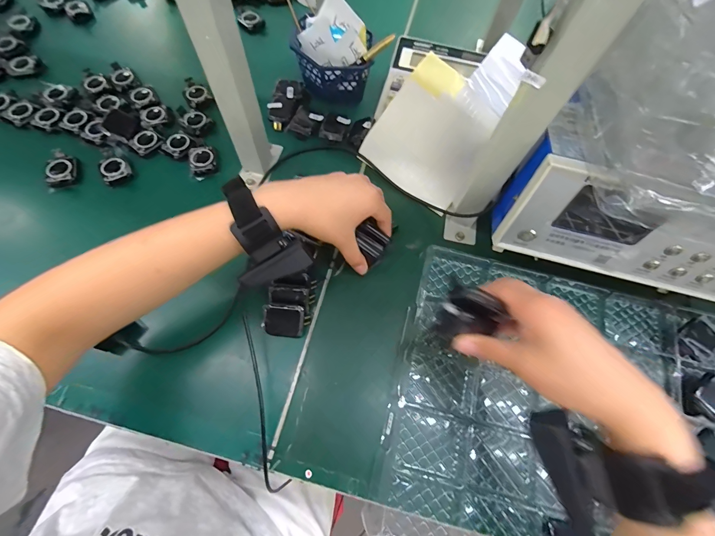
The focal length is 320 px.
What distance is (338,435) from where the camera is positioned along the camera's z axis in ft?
1.05

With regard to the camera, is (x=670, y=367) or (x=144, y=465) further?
(x=144, y=465)

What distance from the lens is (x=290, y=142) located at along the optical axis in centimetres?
45.7

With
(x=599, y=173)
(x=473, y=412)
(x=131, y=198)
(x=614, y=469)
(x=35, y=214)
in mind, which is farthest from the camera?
(x=35, y=214)

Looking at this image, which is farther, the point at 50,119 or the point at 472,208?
the point at 50,119

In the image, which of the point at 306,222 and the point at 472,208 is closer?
the point at 306,222

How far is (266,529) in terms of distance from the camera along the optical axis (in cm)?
42.3

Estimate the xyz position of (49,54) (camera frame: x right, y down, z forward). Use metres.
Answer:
(-0.491, -0.340, 0.516)

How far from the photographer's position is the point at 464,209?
1.255 ft

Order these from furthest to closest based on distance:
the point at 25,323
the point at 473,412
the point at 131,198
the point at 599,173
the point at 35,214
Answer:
1. the point at 35,214
2. the point at 131,198
3. the point at 473,412
4. the point at 599,173
5. the point at 25,323

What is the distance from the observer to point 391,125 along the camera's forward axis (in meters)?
0.43

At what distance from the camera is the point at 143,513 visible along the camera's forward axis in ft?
1.24

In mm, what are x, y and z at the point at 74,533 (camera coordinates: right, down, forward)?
(-321, 301, 367)

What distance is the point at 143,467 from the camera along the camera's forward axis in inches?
17.32

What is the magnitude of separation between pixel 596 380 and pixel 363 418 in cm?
20.5

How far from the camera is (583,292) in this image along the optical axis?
383 mm

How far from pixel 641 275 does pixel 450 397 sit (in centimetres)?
23.5

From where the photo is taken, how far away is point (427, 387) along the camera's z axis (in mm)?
340

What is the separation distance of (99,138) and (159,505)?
0.48m

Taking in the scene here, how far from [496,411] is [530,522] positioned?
9.6 cm

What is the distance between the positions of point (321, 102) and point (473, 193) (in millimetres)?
284

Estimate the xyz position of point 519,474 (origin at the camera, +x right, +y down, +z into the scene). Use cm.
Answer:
(15.9, 20.2, 31.6)

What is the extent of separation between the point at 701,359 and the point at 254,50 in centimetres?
77.3
